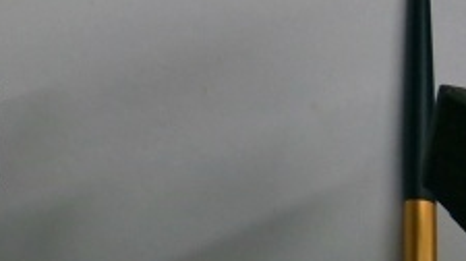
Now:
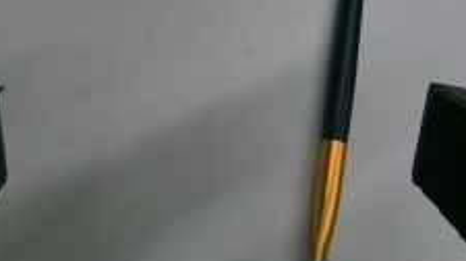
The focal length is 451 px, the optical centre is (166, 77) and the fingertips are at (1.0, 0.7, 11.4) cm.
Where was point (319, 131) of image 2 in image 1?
[401, 192]
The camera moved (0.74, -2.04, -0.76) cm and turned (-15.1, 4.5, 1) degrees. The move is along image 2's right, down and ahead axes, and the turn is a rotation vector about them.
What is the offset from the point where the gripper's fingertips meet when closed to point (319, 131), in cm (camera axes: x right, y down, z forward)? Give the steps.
Same point in image 1: (401, 192)
Lens distortion: small
With the camera's turn undone = (401, 192) rotated by (15.1, -4.5, -1) degrees = (352, 65)
Parallax in y = 65 - 131 = -66 px
Pixels from centre = 65 - 77 = -12 px
Depth = (focal length * move down - pixels from centre * move ahead) / parallax = (451 * (-2.04) - (-12) * (-0.76)) / (-66) = (-920.04 - 9.12) / (-66) = -929.16 / (-66) = 14.1 cm
Right of the camera = (x - centre x) * depth / focal length = (319 - 166) * 14.1 / 451 = 4.8 cm
Down from the camera = (y - centre y) * depth / focal length = (131 - 77) * 14.1 / 451 = 1.7 cm
From the fingertips = (right, down, depth) - fingertips = (4.8, 1.7, 14.1) - (1.0, 0.7, 11.4) = (3.8, 1.0, 2.7) cm
If I closed now, would that point be between the fingertips? no
